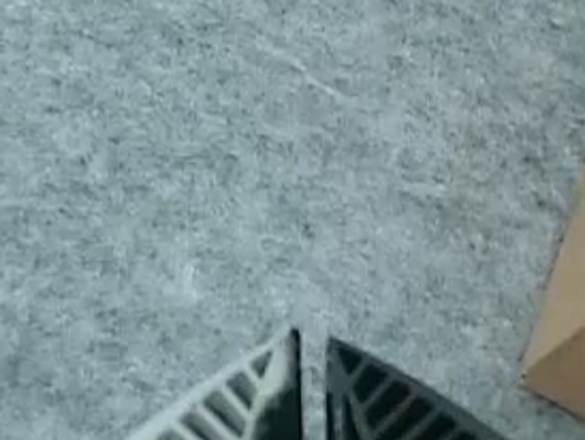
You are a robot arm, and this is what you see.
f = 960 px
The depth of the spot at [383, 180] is 8.5 inches.
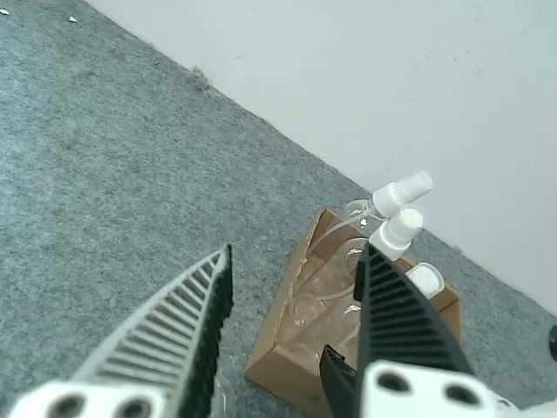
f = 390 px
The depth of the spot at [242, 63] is 19.8 inches.
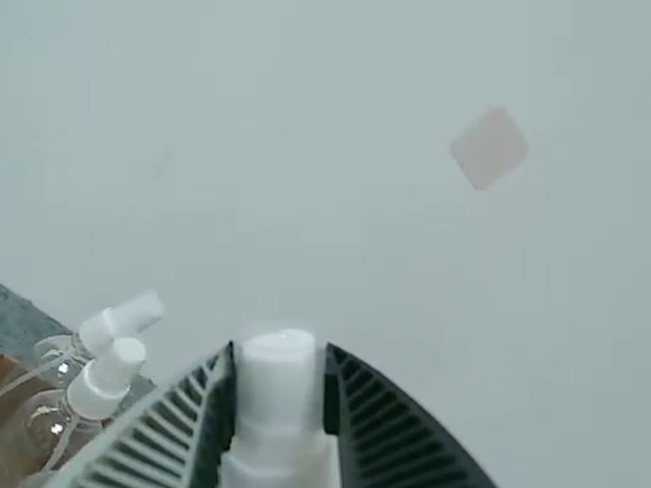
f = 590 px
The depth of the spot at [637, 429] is 26.2 inches.
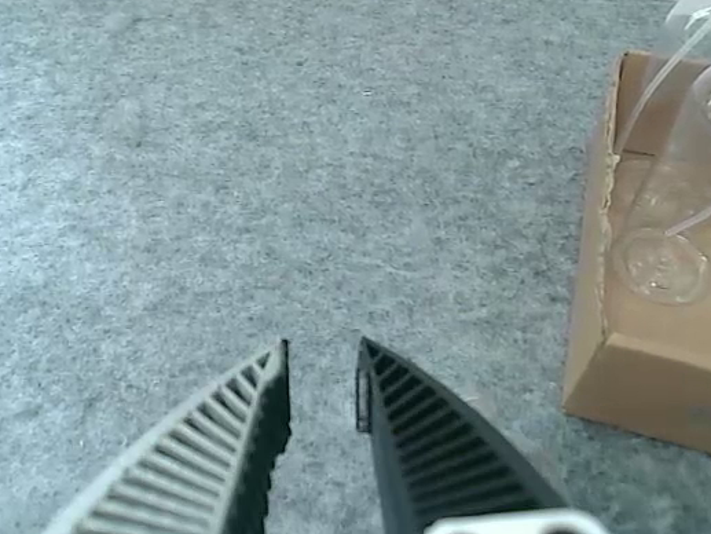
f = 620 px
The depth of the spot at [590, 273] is 9.5 inches.
